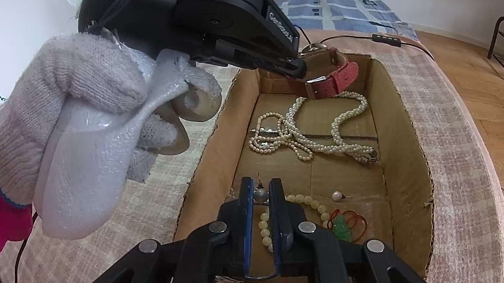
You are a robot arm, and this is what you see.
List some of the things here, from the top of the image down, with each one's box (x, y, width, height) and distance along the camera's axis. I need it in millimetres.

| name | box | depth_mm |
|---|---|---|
| red leather watch strap | [288, 48, 71, 51] | 169 |
| pearl necklace | [248, 91, 130, 73] | 246 |
| cream bead bracelet | [258, 191, 110, 61] | 161 |
| pearl necklace | [258, 194, 73, 58] | 176 |
| green pendant | [332, 214, 20, 28] | 158 |

